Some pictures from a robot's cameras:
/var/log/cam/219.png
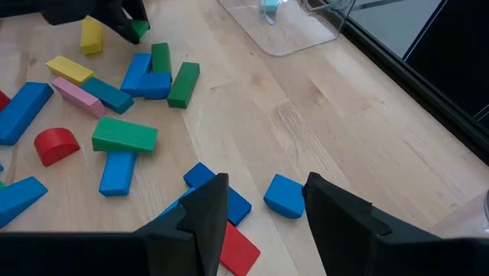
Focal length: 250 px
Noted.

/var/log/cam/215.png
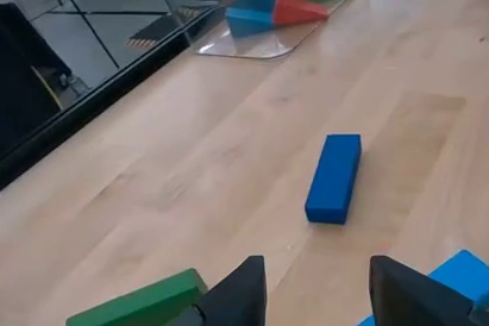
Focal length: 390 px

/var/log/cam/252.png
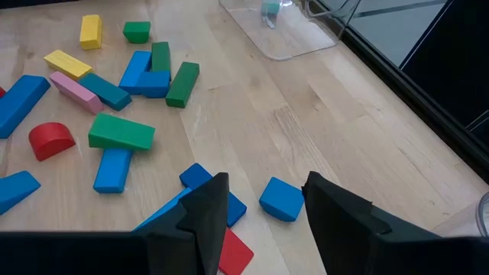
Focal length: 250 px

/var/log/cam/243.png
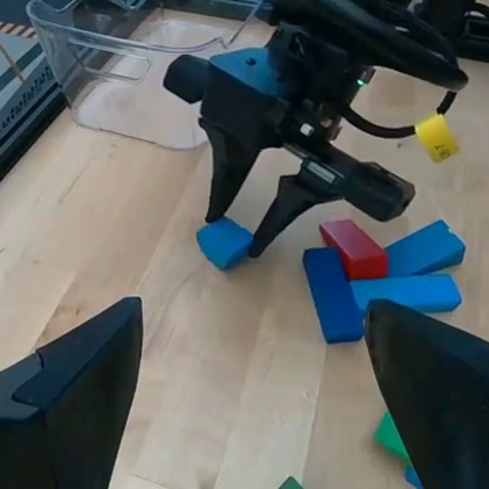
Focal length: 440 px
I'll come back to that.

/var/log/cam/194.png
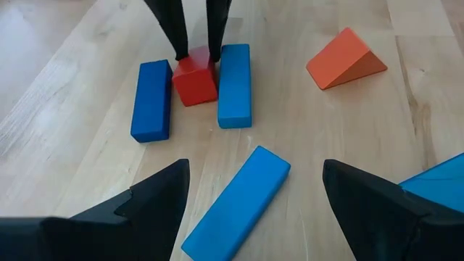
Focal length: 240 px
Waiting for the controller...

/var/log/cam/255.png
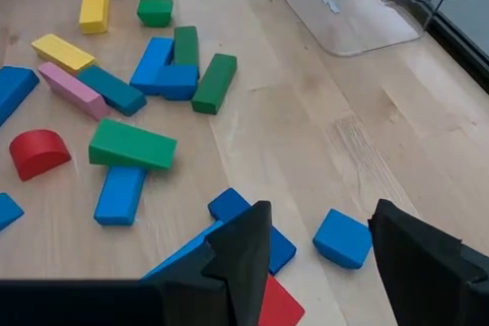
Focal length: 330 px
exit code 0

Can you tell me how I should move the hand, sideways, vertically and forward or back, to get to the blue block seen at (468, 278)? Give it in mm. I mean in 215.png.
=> Head 79 millimeters right, 36 millimeters down and 61 millimeters forward.
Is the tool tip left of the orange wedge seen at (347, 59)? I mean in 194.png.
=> Yes
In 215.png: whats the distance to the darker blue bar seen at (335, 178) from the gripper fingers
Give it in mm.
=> 145 millimeters, roughly.
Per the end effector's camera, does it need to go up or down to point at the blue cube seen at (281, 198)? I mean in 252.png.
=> Shift down.
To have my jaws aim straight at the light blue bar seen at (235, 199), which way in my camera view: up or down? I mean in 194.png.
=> Direction: down.
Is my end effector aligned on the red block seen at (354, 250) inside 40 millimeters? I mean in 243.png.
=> No
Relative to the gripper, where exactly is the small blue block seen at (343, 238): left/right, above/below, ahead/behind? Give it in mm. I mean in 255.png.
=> The move is 25 millimeters right, 81 millimeters down and 104 millimeters forward.
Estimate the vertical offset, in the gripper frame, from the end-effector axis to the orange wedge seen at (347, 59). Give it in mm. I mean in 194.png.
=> Nudge it 47 millimeters up.
